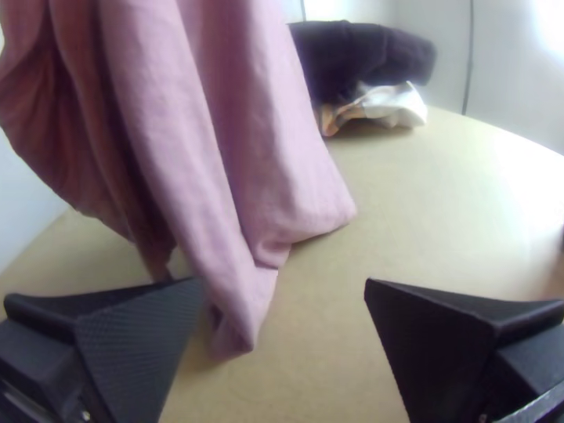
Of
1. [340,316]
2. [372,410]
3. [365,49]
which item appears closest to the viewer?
[372,410]

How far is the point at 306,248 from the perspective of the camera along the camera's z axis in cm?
23.7

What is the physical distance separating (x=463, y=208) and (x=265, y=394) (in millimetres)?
258

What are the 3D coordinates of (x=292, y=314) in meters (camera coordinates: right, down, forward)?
(0.008, 0.077, 0.192)

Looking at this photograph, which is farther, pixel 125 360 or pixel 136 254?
pixel 136 254

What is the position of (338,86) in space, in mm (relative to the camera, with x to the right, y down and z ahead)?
(74, -166, 326)

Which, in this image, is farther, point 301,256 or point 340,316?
point 301,256

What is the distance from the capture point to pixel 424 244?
0.220 metres

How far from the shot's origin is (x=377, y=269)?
210mm

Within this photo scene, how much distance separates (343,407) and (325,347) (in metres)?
0.046

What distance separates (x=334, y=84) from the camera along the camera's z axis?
32.8cm

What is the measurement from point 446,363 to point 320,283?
159 millimetres

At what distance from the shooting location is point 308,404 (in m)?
0.140

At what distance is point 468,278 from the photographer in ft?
0.605

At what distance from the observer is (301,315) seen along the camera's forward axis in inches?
7.52

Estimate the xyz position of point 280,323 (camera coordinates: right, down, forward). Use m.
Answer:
(-0.001, 0.083, 0.188)

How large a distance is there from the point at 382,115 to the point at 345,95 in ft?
0.198

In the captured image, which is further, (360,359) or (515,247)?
(515,247)

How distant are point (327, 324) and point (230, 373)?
0.078 meters

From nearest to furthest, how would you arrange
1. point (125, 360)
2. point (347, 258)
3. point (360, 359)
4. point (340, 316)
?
point (125, 360) < point (360, 359) < point (340, 316) < point (347, 258)

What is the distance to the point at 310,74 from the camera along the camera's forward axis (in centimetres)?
34.9

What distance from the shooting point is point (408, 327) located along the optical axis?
72 millimetres

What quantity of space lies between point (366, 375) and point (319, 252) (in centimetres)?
11.3
